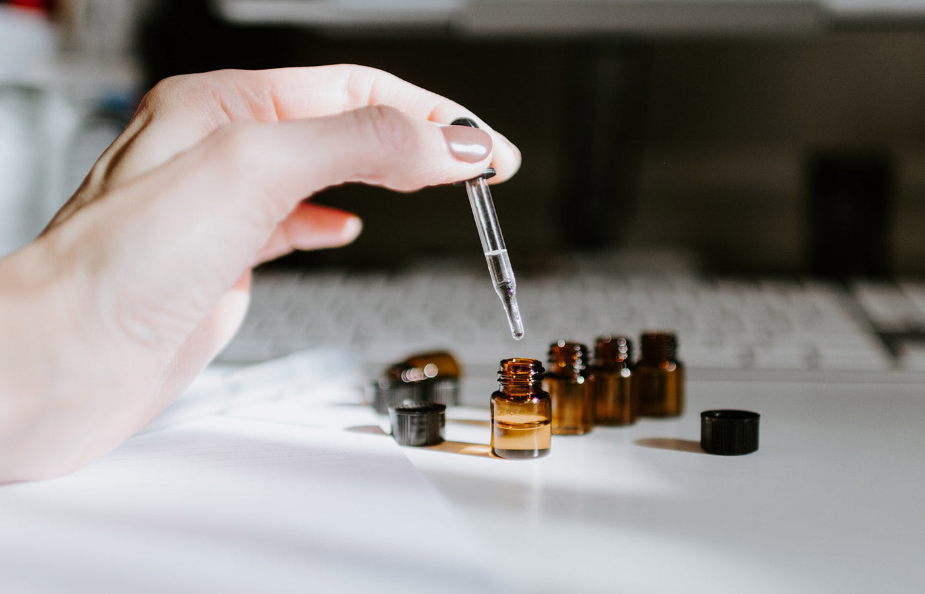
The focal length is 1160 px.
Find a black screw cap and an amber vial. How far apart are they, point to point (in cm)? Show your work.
Black screw cap: pixel (729, 431), depth ≈ 30.2 cm
Amber vial: pixel (520, 411), depth ≈ 30.3 cm
Difference in the image plane ≈ 5.4 cm
Depth difference = 30.3 - 30.2 = 0.1 cm
Straight-line distance = √(difference in the image plane² + depth difference²) = √(5.4² + 0.1²) = 5.4 cm
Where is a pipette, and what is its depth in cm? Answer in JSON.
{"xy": [493, 241], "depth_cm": 32.8}
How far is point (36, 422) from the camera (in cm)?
27.8
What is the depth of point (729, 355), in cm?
38.3
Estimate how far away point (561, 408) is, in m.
0.33
